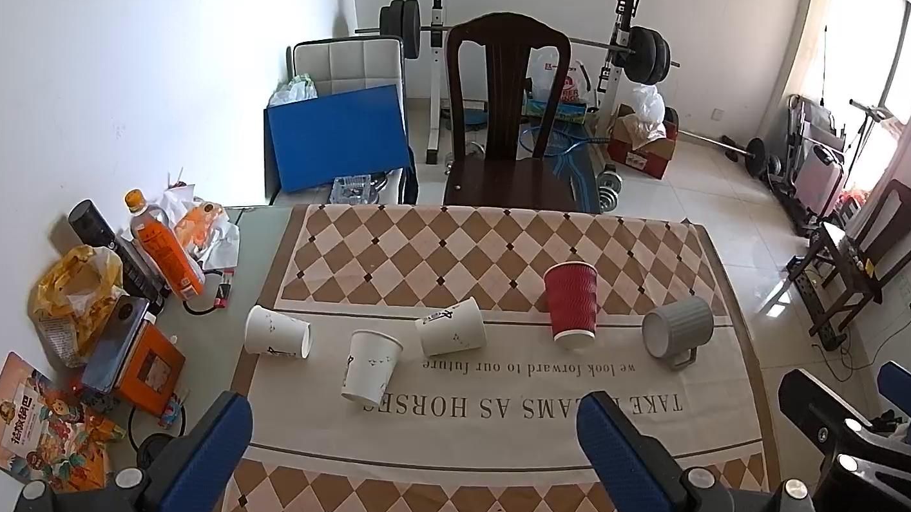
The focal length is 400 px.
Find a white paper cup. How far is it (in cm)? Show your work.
Location: (375, 351)
Opposite edges: (366, 402), (378, 332)
Span in the image = √((378 - 366)² + (402 - 332)²) = 71 px
Actual span ≈ 9.5 cm
Distance from the camera = focal length × actual span / span in the image = 400 × 9.5 / 71 = 53.5 cm
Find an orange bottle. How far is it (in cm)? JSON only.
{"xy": [149, 223], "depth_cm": 51.6}
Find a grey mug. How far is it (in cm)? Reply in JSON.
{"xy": [675, 328], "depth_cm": 50.0}
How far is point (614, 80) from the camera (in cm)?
186.3
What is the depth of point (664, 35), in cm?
174.7
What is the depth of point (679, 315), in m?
0.507
